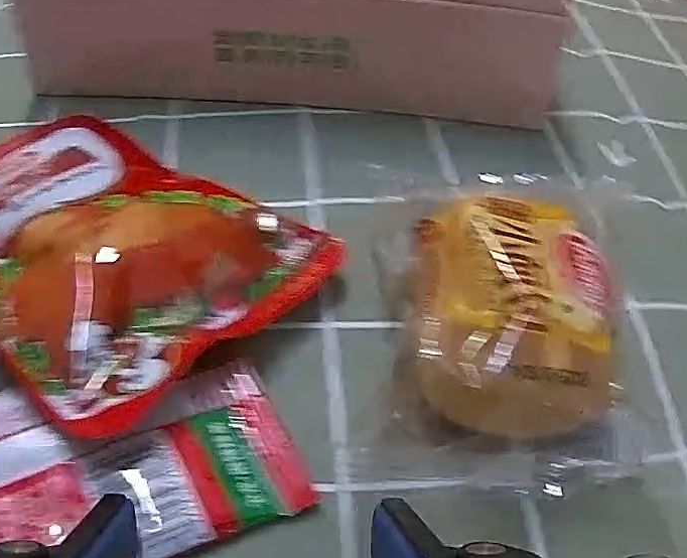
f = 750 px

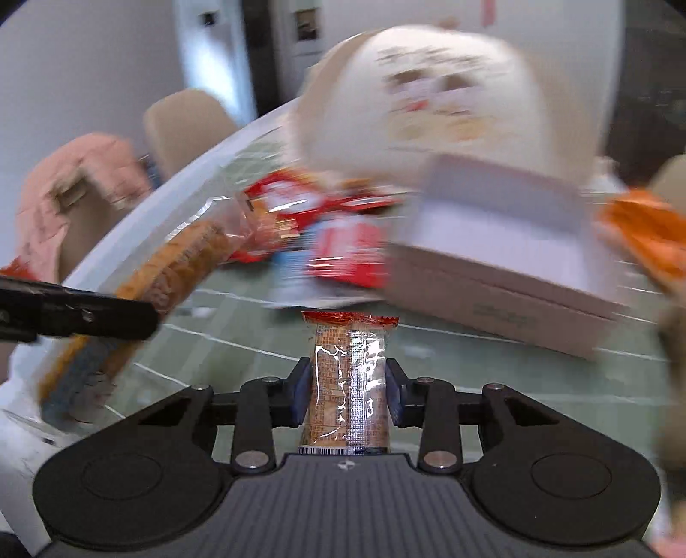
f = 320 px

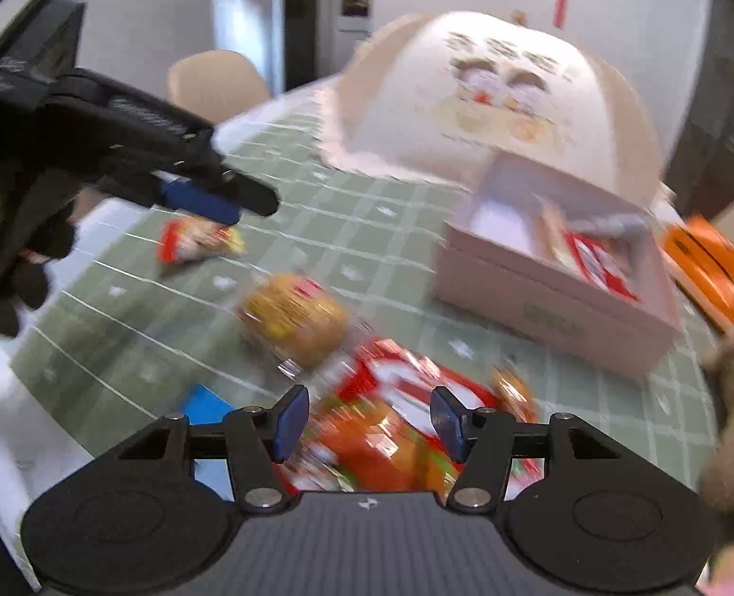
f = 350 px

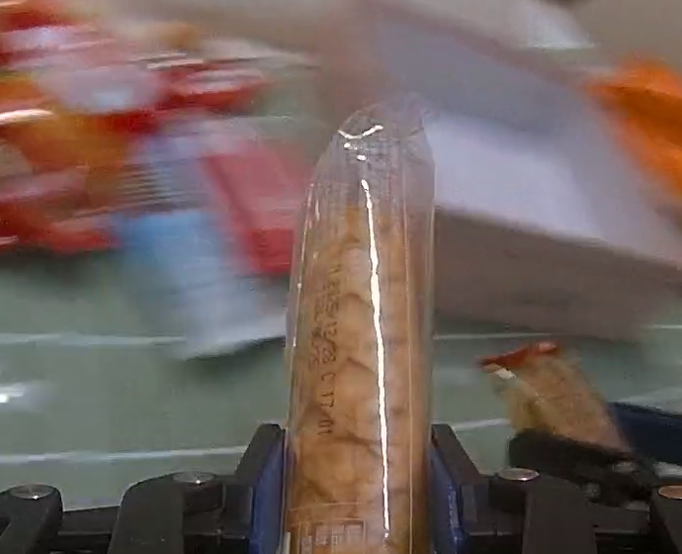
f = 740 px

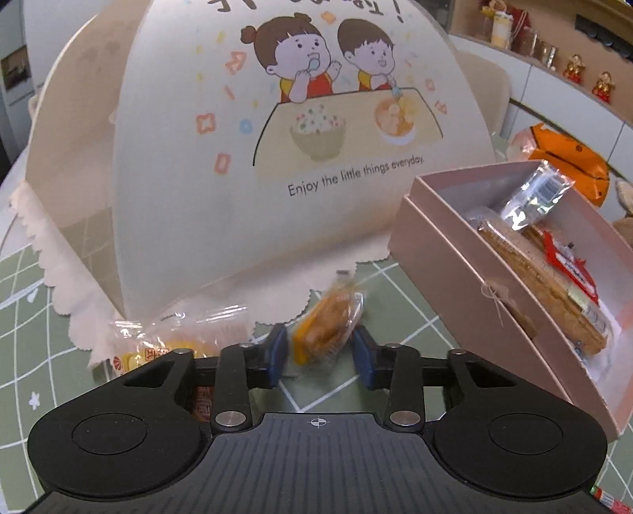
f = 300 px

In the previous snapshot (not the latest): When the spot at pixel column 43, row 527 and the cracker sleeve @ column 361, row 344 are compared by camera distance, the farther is the cracker sleeve @ column 361, row 344.
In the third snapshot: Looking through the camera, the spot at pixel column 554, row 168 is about 32.6 centimetres away.
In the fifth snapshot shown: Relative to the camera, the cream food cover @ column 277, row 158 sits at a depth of 16.8 centimetres.
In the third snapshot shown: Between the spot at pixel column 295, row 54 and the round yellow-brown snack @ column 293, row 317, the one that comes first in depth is the round yellow-brown snack @ column 293, row 317.
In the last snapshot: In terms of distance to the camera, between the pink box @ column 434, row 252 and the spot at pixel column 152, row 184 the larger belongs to the pink box @ column 434, row 252.
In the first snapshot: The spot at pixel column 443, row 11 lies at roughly 24.3 centimetres from the camera.
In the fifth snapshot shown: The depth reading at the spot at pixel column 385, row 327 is 17.3 centimetres.
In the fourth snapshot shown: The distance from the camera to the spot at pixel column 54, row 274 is 28.4 centimetres.
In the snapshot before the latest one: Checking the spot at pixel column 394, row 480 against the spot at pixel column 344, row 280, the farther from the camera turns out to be the spot at pixel column 344, row 280.
